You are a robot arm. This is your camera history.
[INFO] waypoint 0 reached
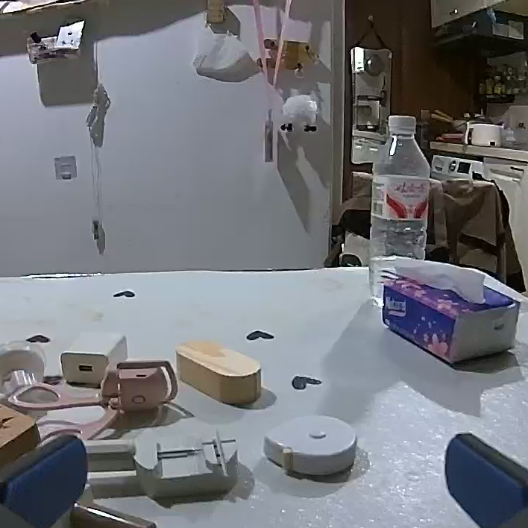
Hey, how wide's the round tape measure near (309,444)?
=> 0.059 metres
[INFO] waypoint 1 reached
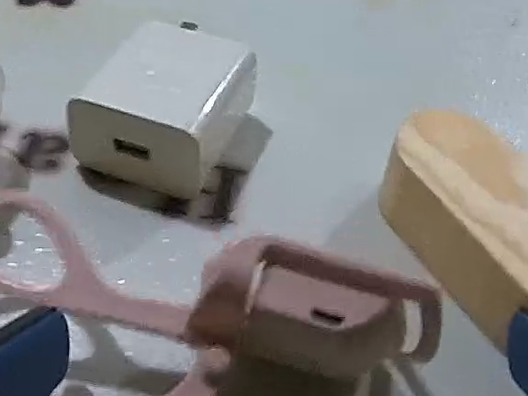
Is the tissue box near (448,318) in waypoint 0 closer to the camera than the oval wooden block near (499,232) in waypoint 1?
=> no
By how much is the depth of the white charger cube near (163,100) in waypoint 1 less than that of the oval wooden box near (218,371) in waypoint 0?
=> 0.221 metres
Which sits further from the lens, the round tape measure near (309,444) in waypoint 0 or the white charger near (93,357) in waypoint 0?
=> the white charger
